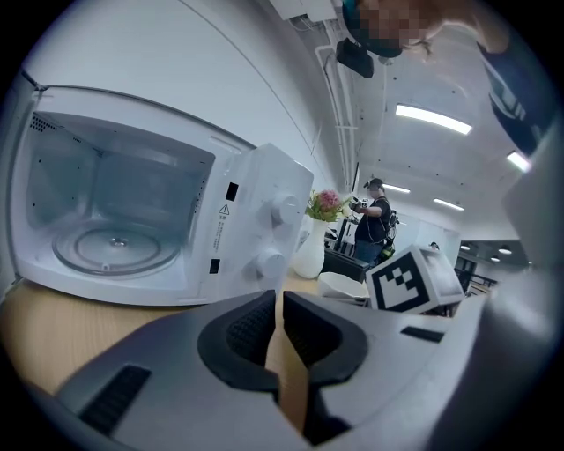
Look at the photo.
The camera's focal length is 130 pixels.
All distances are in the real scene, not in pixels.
Distance (the point at column 287, row 221, the point at column 185, row 210): 31.7 centimetres
distance from the point at column 357, row 292 to the point at column 280, row 136: 161.7 centimetres
the point at column 296, row 225 → the point at column 200, row 214 length: 13.5 centimetres
the point at column 357, row 292 distance from viewpoint: 22.6 centimetres
